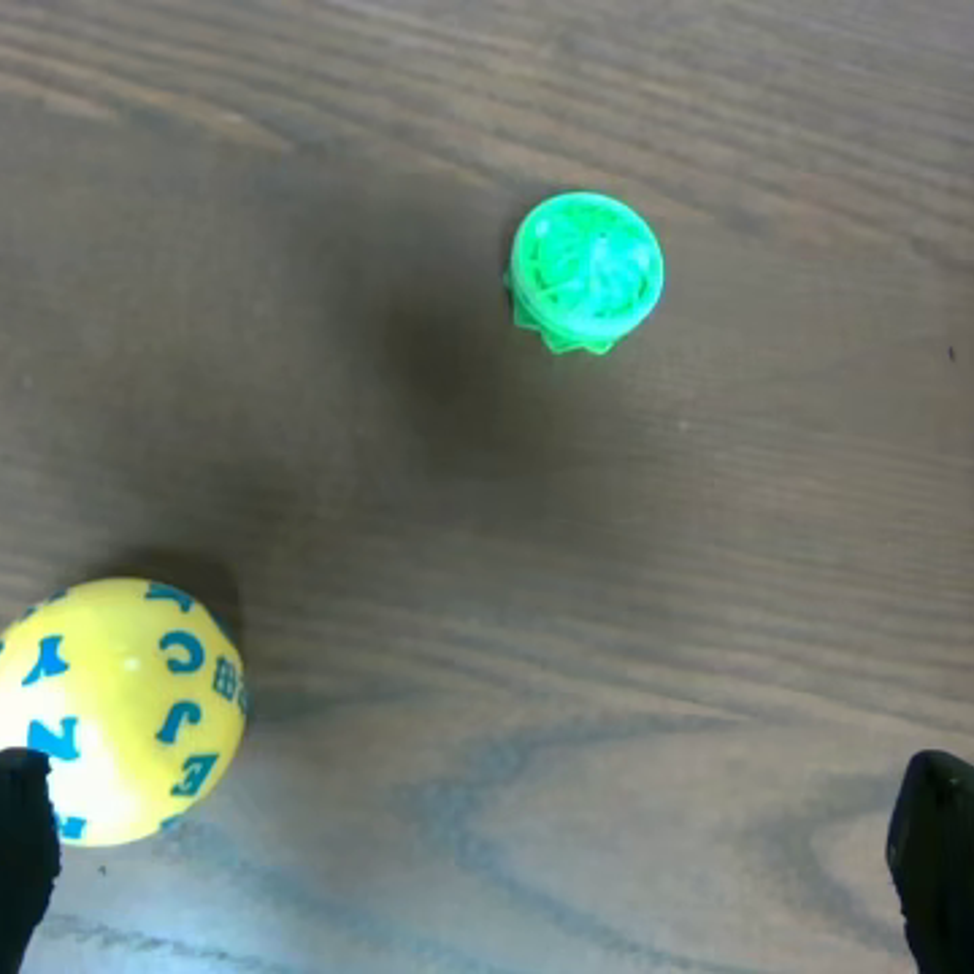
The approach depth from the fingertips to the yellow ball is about 8.8 cm.
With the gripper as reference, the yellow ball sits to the left.
